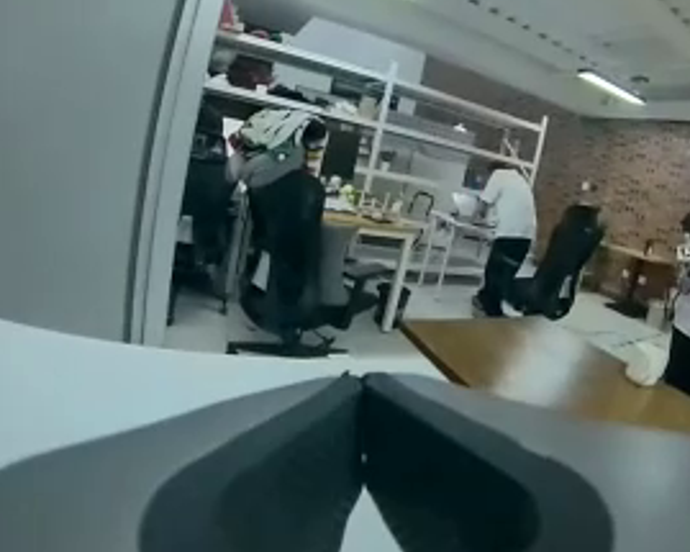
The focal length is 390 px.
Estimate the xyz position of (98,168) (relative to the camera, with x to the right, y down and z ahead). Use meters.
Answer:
(-0.381, -0.149, 0.526)

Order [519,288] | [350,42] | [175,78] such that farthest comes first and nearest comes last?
1. [350,42]
2. [519,288]
3. [175,78]

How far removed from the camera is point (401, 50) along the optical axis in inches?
168.19

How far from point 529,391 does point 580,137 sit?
5748 mm

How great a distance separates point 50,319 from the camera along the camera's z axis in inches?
22.77

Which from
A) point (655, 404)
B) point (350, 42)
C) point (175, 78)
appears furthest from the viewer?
point (350, 42)

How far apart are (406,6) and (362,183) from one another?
2.305 metres

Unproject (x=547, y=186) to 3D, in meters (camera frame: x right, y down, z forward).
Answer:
(3.230, -1.324, 5.586)

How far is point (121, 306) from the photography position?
62.5cm

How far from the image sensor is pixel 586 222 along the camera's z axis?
9.018ft

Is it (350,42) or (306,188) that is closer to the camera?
(306,188)

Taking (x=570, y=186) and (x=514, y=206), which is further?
(x=570, y=186)

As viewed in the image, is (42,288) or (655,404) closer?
(42,288)

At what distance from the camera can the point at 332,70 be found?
12.153ft

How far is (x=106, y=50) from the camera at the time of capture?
463 millimetres

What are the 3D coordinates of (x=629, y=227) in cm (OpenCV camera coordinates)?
(406.1, -52.3, 476.0)

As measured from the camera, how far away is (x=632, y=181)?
4633 millimetres

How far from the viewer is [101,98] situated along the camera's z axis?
0.489 meters

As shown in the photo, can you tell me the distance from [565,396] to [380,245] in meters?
2.732

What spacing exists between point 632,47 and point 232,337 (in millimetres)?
5403

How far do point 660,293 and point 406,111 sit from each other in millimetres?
4375

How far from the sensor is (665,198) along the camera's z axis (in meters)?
4.297

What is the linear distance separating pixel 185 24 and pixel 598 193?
6.129 metres
